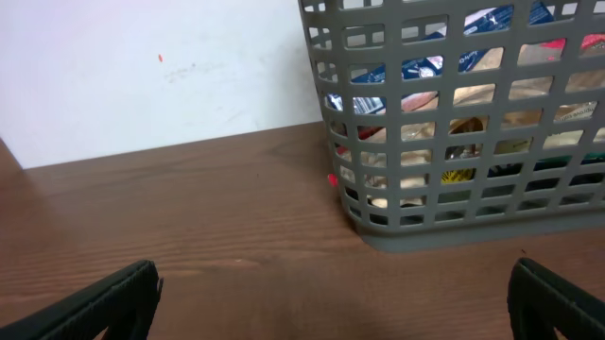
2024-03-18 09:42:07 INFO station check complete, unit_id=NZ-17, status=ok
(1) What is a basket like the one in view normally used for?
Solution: It is normally used for storing or carrying things together.
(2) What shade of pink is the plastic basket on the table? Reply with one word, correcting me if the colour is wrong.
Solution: Grey
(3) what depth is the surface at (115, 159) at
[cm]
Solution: 61.1 centimeters
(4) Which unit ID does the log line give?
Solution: The log line gives the unit ID as NZ-17.
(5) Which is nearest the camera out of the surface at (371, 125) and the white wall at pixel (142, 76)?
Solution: The surface at (371, 125)
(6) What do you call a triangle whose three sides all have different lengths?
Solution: A scalene triangle
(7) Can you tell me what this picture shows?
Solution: A plastic basket full of assorted packaged-looking items stands on a brown wood-look surface in front of a white wall, with two dark gripper fingers at the lower edges.
